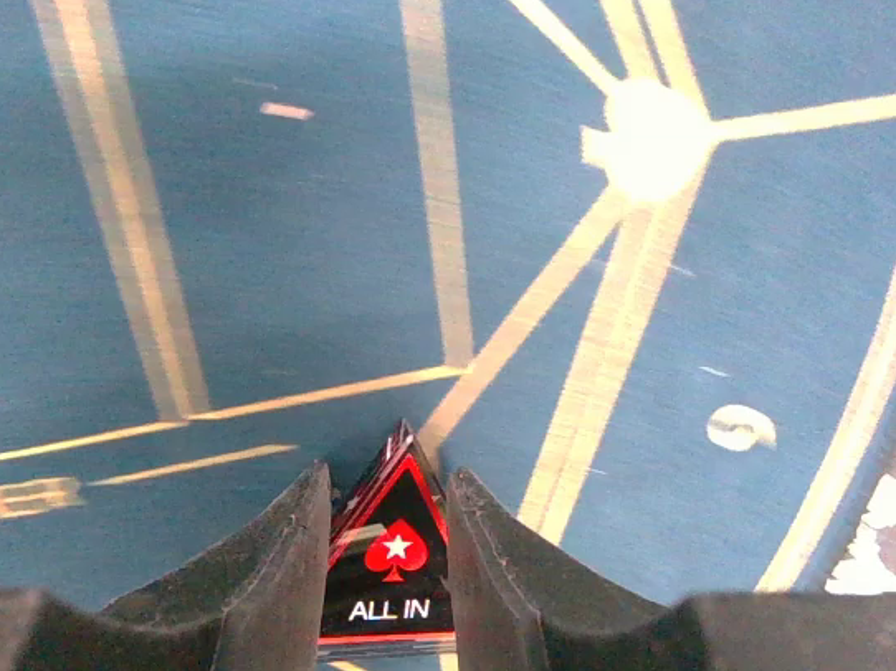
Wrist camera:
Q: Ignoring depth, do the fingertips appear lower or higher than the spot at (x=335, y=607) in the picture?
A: higher
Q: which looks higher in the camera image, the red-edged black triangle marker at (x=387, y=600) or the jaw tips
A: the jaw tips
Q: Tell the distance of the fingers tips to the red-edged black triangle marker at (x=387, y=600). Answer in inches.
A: 1.1 in
